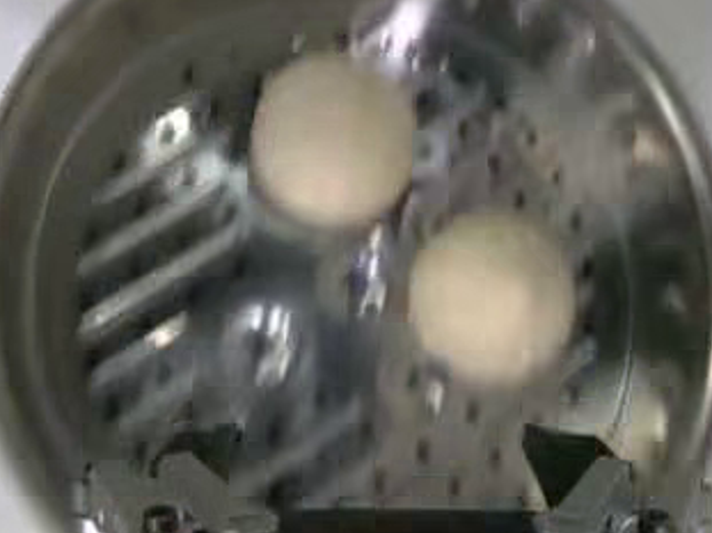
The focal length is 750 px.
What is the distance between the camera and pixel (83, 14)? 12.2 in
Which of these is closer to the viewer: pixel (596, 483) or pixel (179, 524)? pixel (179, 524)
What's the depth of pixel (591, 456) in this frame? 7.6 in
What distance separates pixel (600, 511) from the camera? 6.3 in
For the log: distance between pixel (591, 456) and pixel (600, 511)? 1.3 in
